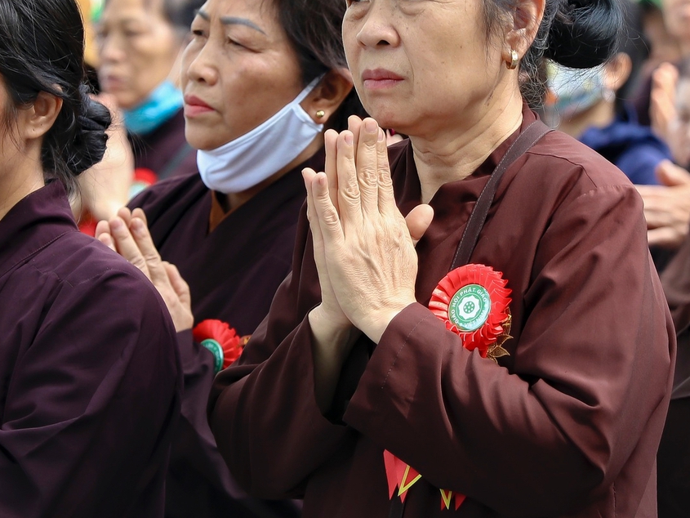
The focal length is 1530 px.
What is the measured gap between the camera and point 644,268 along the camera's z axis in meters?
2.35

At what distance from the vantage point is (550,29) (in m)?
2.60

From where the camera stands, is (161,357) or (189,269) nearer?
(161,357)

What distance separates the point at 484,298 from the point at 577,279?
151 mm

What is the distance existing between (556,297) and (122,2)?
293 cm

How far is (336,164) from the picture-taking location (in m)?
2.34

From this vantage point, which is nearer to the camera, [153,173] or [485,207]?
[485,207]

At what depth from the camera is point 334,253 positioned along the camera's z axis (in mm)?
2301

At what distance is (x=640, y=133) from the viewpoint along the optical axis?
516cm

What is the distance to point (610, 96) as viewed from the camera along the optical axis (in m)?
5.34

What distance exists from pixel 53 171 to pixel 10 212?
172mm

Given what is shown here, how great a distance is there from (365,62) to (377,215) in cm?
28

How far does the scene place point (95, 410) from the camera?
2.50 meters

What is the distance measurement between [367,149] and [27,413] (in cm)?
72

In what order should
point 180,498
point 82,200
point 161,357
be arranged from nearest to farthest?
point 161,357 → point 180,498 → point 82,200

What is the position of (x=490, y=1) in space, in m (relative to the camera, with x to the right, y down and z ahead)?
(0.23, -0.41, 2.44)

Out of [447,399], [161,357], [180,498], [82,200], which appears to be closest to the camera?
[447,399]

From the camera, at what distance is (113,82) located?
16.0 ft

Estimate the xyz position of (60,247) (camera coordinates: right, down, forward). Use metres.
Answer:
(-0.50, -0.02, 2.69)

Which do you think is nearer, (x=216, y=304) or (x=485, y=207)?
(x=485, y=207)

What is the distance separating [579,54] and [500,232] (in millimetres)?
437

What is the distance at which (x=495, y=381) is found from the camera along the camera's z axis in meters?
2.19

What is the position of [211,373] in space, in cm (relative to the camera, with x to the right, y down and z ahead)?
(-27, 23, 306)
